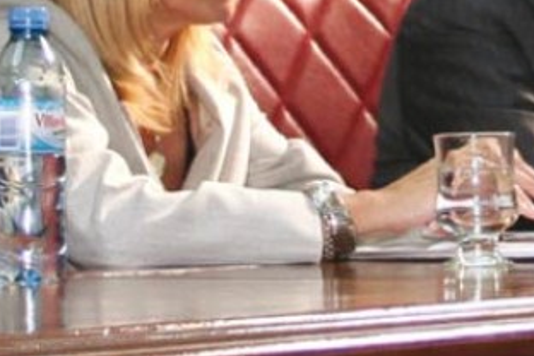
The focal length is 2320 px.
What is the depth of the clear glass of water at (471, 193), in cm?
209.0
